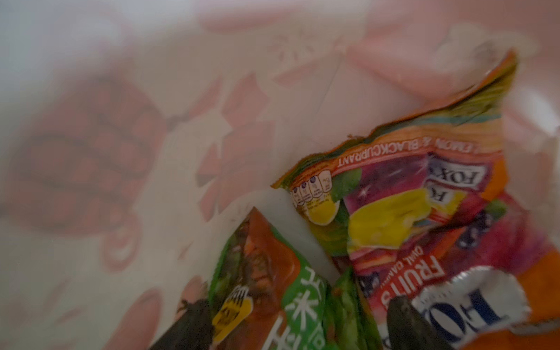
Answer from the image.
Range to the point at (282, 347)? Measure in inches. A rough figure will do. Around 4 in.
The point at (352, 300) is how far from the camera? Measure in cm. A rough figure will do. The depth is 14 cm.
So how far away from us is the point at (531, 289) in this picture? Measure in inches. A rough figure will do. Around 4 in.
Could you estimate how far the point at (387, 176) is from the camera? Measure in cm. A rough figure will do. The camera is 12 cm from the point at (387, 176).
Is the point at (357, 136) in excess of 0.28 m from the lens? No
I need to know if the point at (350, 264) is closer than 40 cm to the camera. Yes
